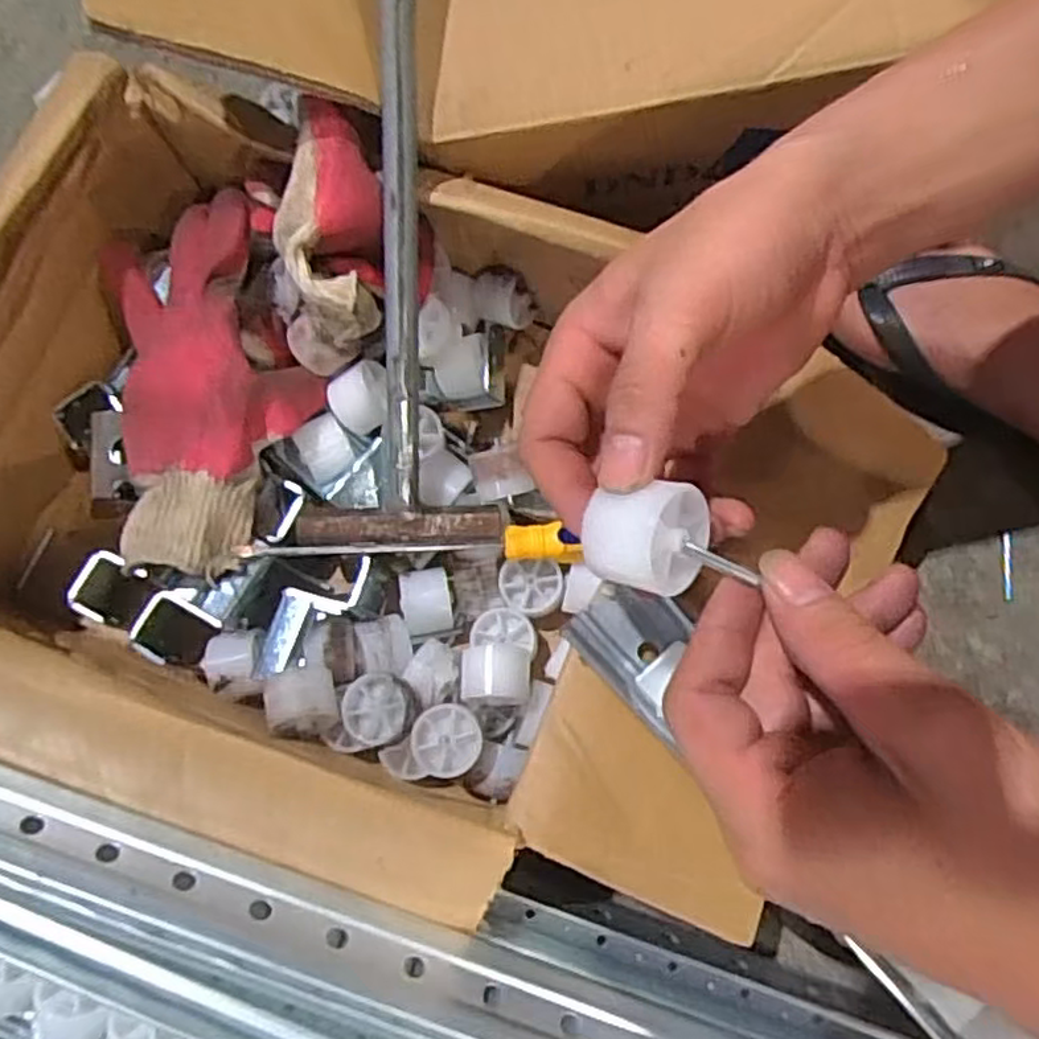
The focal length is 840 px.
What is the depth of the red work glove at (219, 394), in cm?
43.2
